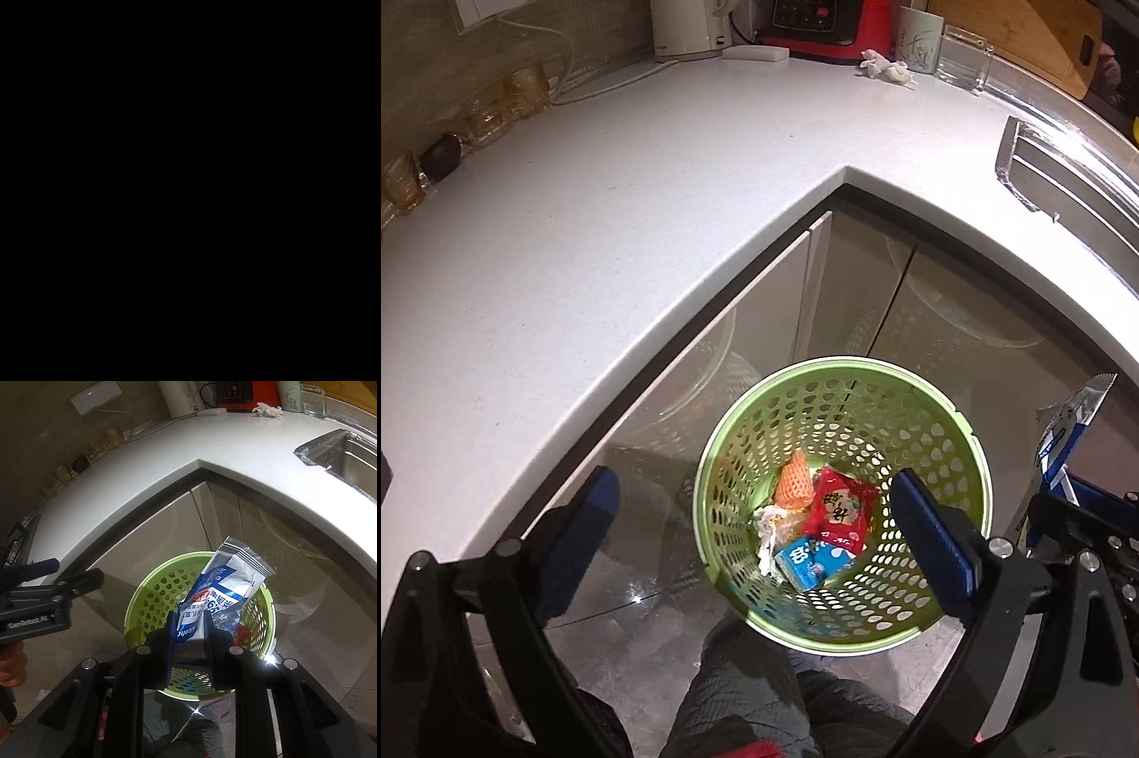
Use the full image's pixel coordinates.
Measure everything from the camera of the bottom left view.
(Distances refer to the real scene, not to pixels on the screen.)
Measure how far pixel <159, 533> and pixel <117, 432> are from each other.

~55.9 centimetres

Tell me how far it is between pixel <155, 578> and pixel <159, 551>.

About 5.7 centimetres apart.

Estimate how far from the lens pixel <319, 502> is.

Approximately 14.1 centimetres.

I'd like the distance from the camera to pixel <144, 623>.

I'd say 36.0 centimetres.

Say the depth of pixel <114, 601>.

It's 36.5 centimetres away.

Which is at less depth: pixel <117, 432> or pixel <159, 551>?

Should be pixel <159, 551>.

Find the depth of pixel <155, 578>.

Approximately 36.2 centimetres.

